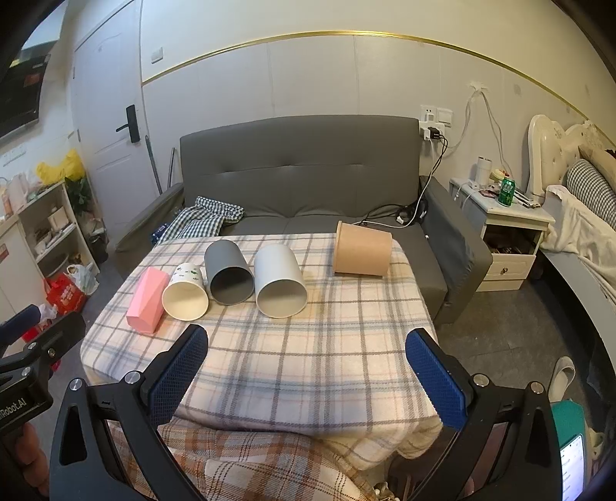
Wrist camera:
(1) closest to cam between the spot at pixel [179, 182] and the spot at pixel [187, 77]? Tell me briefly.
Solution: the spot at pixel [187, 77]
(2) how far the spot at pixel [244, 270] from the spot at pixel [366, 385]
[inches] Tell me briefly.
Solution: Around 10.1 inches.
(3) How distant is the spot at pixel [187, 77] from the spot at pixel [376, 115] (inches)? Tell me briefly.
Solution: Approximately 38.7 inches.
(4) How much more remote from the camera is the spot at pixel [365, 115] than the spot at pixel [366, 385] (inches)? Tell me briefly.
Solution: About 24.3 inches.
